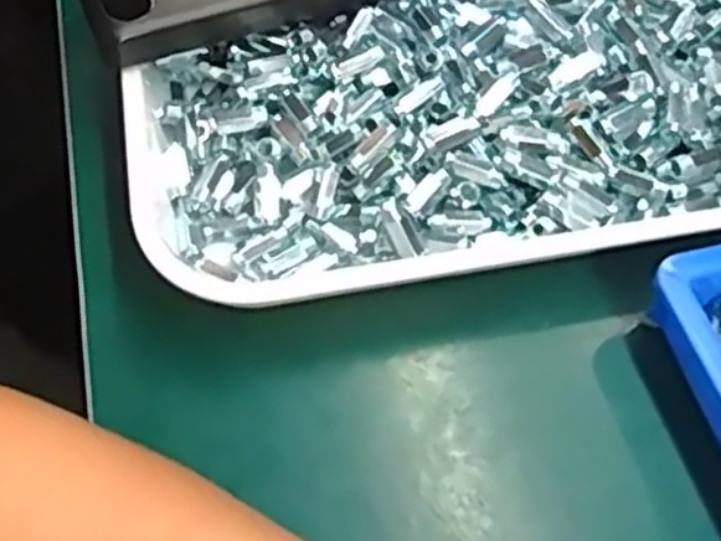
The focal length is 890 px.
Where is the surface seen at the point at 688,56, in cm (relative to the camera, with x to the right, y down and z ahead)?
(16.4, -10.8, 43.9)

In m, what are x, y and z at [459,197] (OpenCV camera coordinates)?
(0.045, -0.034, 0.407)

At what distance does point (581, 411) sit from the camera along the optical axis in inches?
15.31

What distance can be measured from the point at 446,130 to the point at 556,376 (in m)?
0.119

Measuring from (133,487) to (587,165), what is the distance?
23.6 centimetres

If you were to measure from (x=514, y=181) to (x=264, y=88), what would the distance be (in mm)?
127

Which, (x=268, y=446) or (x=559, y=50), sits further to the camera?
(x=559, y=50)

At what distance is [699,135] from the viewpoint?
1.359 feet

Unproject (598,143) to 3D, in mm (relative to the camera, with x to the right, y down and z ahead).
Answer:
(110, -60, 413)

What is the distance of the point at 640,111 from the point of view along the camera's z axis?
0.415 m

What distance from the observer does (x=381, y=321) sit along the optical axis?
0.409 metres

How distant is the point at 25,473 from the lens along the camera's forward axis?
299 millimetres

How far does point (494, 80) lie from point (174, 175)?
0.157 m

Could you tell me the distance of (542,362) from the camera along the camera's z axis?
0.401m

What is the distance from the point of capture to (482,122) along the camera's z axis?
1.357 feet

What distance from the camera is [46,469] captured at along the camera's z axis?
0.989 ft

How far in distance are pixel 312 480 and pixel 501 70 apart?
0.203 metres

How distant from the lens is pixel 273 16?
42.1 centimetres

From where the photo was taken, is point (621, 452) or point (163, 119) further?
point (163, 119)

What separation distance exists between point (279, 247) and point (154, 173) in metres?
0.067
